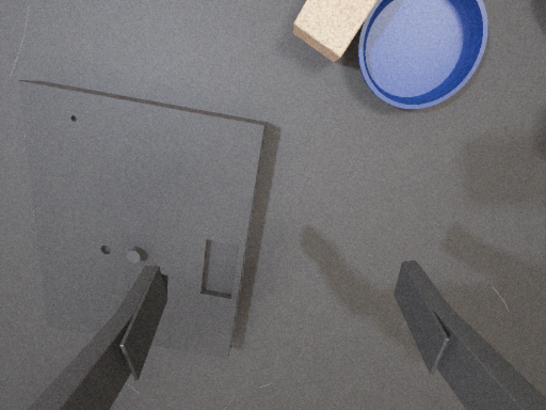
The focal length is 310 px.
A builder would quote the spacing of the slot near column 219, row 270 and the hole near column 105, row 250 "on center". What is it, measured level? 9.6 cm
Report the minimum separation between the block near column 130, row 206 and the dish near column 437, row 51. 7.2 cm
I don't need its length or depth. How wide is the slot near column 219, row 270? 2.7 cm
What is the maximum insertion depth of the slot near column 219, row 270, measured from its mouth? 0.7 cm
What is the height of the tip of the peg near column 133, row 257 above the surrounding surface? 0.7 cm
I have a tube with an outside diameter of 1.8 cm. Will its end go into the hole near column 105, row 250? nope
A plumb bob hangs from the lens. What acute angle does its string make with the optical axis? 21°
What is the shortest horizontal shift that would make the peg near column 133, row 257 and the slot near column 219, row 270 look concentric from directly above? 6.9 cm
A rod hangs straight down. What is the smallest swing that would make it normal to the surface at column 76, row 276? 0°
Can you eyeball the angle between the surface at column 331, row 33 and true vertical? 90°
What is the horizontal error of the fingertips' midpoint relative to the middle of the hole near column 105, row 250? 15.8 cm
